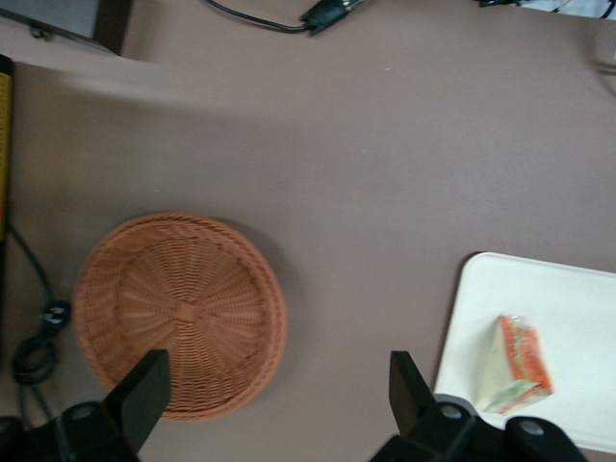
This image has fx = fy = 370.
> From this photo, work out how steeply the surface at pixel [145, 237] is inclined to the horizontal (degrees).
55 degrees
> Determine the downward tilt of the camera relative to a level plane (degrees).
83 degrees
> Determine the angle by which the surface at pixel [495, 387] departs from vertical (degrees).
6 degrees
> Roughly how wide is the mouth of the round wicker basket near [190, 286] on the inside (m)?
0.271 m
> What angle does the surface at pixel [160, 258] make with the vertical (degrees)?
82 degrees
